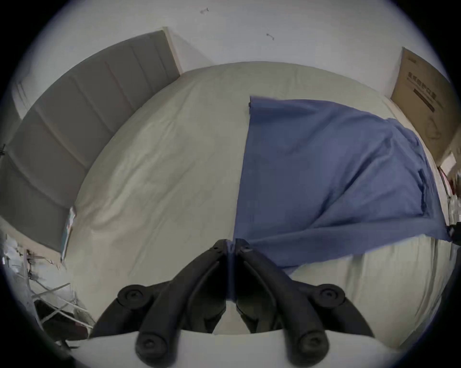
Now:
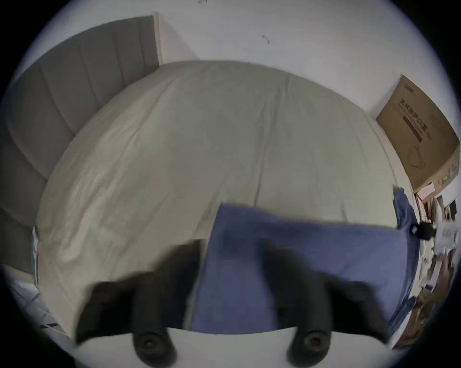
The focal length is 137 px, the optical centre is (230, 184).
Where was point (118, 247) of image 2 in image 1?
[159, 194]
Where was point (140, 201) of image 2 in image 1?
[181, 159]
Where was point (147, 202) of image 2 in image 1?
[187, 159]
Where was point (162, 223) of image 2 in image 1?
[199, 170]
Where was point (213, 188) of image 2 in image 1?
[237, 144]
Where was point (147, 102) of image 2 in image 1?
[177, 101]
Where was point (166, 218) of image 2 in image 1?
[202, 166]
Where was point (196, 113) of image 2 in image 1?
[219, 102]
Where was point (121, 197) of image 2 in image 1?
[164, 160]
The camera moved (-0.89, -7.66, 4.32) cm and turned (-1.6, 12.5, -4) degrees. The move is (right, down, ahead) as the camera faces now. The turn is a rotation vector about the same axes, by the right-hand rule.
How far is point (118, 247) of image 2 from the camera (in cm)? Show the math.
In image 1: (159, 194)
Lens distortion: too large to triangulate
Depth by eye ~ 11.9 cm
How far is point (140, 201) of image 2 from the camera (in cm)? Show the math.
In image 1: (181, 159)
Lens distortion: too large to triangulate
Depth by eye ~ 15.1 cm
